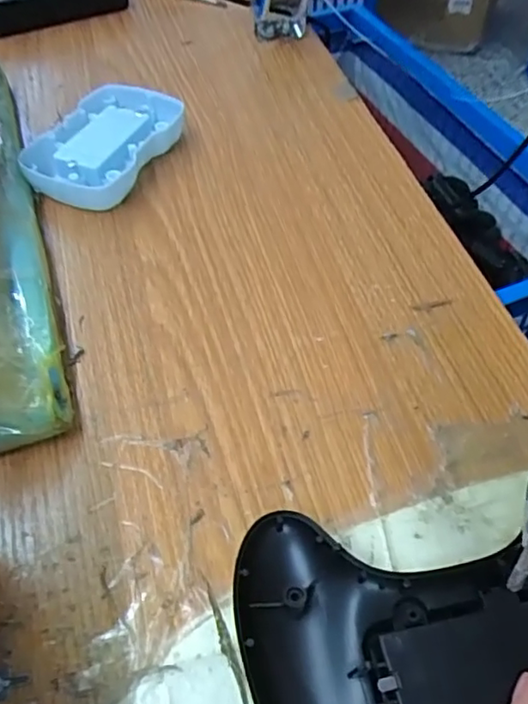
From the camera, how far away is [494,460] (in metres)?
0.205

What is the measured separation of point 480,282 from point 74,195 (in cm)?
19.4

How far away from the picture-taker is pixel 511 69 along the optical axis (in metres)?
2.133

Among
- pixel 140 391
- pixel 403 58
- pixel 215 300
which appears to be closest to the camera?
pixel 140 391

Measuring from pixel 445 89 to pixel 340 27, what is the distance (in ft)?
0.858

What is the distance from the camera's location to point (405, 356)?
9.30 inches

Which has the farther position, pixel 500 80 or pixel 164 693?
pixel 500 80

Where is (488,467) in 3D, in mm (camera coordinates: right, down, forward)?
(79, 41, 203)

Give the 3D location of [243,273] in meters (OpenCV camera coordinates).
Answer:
(-0.009, -0.035, 0.267)

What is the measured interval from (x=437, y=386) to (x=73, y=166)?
20.3 cm

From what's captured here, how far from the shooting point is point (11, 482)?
0.655 feet

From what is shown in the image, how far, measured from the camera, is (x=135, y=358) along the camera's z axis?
0.771 ft

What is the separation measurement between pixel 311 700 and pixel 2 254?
203 mm

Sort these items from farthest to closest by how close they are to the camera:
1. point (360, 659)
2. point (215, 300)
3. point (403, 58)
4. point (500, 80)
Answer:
point (500, 80) > point (403, 58) > point (215, 300) > point (360, 659)

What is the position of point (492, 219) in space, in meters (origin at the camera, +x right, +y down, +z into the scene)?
(0.382, -0.218, 0.993)

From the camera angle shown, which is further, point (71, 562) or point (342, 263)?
point (342, 263)

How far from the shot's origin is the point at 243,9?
1.391 feet

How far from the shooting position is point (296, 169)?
0.317 meters

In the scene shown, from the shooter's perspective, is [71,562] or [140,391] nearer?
[71,562]

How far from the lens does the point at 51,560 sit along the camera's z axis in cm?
18.2

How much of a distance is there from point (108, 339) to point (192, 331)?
3.5 cm

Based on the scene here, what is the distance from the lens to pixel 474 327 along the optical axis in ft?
0.806

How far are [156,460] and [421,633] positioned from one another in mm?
104
